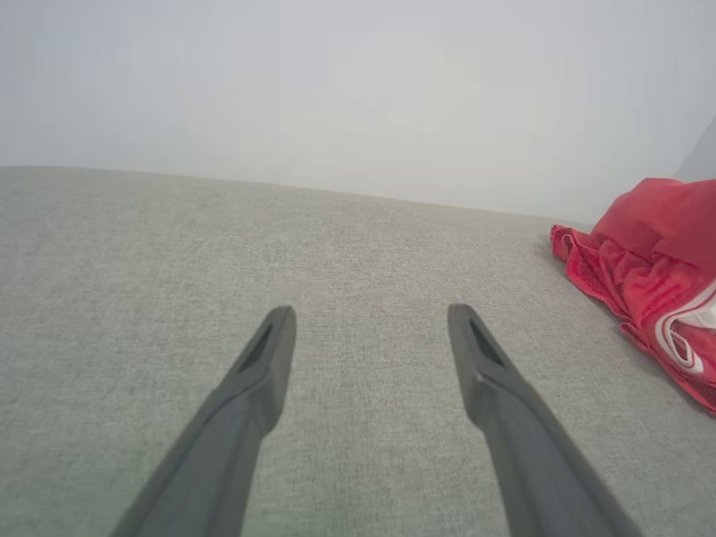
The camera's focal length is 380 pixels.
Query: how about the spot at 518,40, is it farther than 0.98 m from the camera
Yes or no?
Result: No
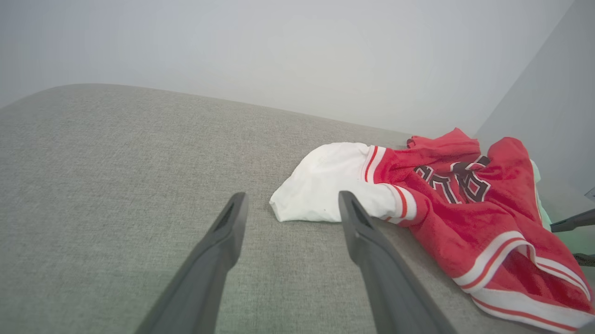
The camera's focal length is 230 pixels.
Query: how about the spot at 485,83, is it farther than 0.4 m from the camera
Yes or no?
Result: Yes
